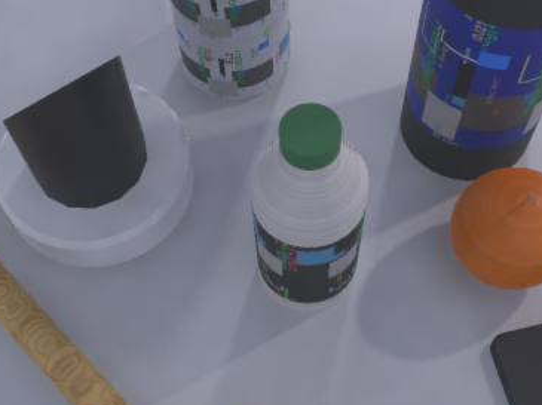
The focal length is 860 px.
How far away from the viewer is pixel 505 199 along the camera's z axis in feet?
1.630

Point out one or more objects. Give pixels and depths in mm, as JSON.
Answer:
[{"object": "hammer", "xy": [82, 386], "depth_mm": 494}]

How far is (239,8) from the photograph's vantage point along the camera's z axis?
52.6 cm

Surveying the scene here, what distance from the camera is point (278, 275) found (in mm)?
500

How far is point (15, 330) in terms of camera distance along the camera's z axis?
0.515m

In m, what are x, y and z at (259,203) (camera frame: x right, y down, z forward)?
(-0.006, 0.001, 0.446)

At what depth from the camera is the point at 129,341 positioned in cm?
53.3

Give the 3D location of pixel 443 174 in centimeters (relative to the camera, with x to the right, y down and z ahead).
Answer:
(11.4, -1.8, 57.9)

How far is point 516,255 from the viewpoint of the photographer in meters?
0.492

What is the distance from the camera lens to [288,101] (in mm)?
613

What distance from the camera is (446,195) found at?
1.886 ft
